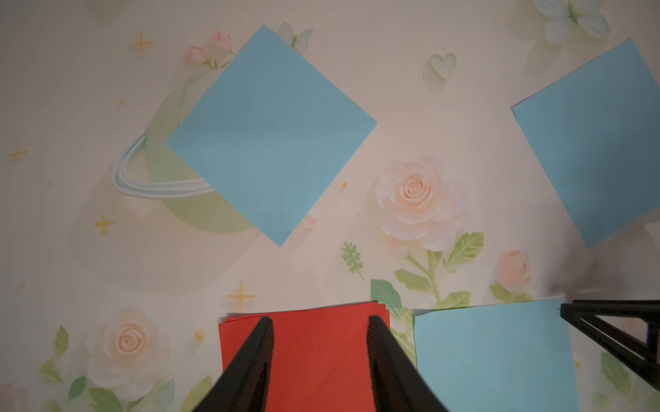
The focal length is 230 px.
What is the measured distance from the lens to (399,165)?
289 millimetres

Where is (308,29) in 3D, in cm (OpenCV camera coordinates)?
(-1.8, -20.5, 29.9)

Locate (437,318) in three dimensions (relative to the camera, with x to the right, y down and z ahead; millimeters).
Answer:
(137, 134, 278)

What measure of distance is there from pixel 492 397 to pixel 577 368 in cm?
10.9

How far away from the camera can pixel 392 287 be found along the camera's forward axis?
0.279 metres

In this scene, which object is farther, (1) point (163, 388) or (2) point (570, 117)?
(2) point (570, 117)

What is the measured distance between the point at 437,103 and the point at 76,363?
52.3cm

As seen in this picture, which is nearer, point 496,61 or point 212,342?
point 212,342

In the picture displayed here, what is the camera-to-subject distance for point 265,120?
0.290 meters

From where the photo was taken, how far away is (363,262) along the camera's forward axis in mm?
281

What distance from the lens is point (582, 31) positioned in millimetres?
305

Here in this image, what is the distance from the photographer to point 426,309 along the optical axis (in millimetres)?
278

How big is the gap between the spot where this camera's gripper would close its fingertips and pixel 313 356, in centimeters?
21.5

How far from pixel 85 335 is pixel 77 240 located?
4.10 inches

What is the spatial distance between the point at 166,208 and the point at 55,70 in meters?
0.219

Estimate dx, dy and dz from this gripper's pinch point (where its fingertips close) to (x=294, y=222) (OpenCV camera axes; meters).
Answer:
(-0.035, -0.025, 0.187)

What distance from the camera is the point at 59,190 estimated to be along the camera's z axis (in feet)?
0.918

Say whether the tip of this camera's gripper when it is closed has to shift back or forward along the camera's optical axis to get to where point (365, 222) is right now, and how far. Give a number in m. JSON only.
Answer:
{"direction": "forward", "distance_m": 0.188}

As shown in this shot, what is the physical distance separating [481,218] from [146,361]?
16.95 inches

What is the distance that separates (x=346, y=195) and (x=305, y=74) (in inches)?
6.04

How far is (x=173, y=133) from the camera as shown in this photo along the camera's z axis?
0.941 feet

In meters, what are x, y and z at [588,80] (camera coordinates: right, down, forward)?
(0.345, -0.145, 0.300)

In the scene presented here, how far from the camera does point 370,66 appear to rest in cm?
29.7

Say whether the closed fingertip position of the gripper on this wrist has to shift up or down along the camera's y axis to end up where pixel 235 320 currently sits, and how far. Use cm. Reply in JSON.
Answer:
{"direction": "down", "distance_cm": 8.4}
